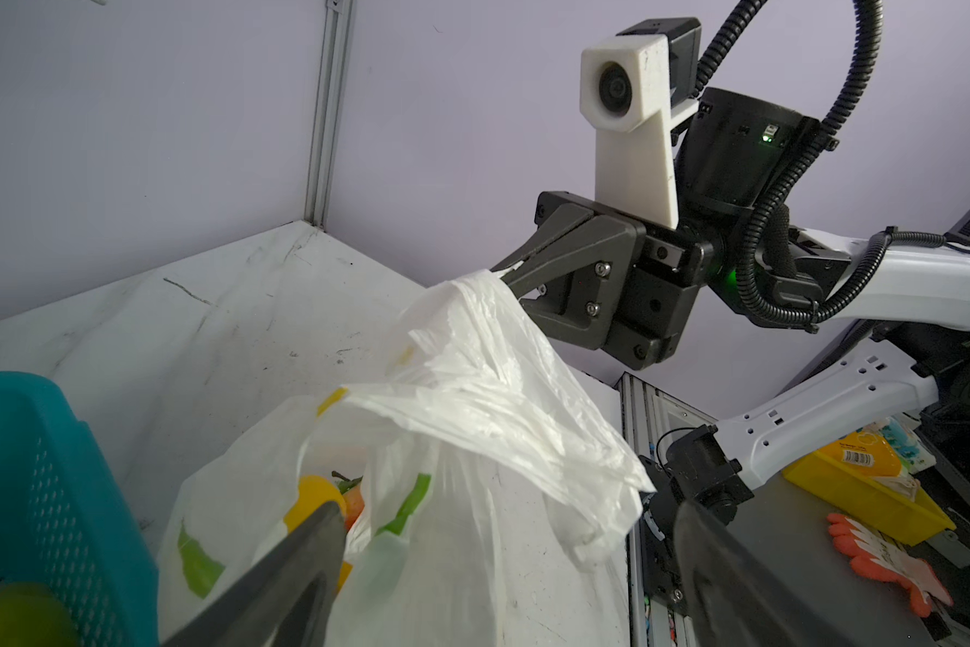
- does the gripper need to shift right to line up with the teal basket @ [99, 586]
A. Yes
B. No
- B
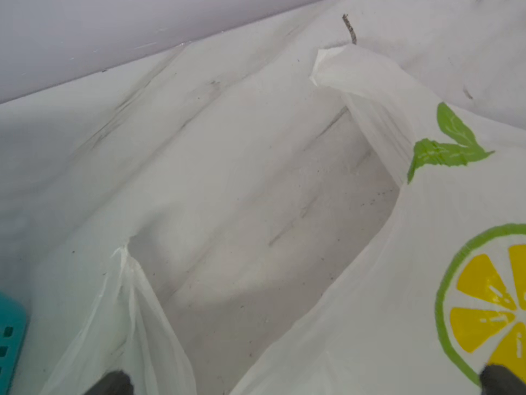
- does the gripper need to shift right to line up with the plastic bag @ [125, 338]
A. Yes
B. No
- B
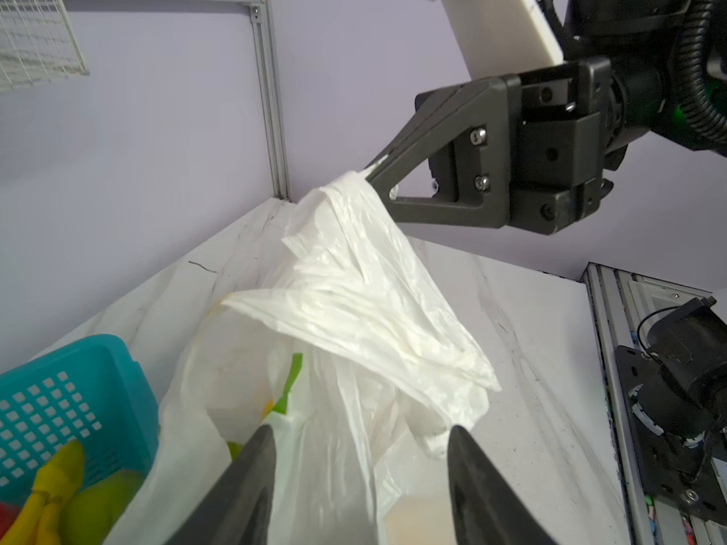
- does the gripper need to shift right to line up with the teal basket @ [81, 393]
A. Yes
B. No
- B
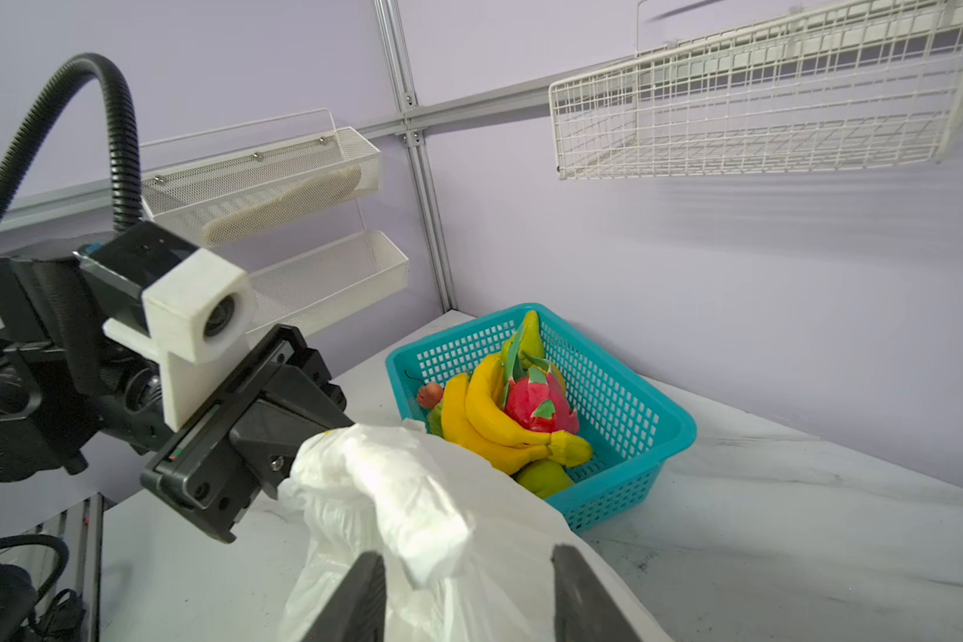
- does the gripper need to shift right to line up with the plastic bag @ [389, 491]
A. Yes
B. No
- B
